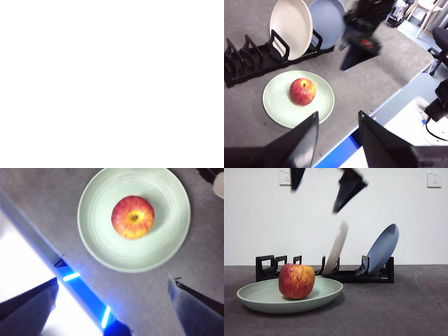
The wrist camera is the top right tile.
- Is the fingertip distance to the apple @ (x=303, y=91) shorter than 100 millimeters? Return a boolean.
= False
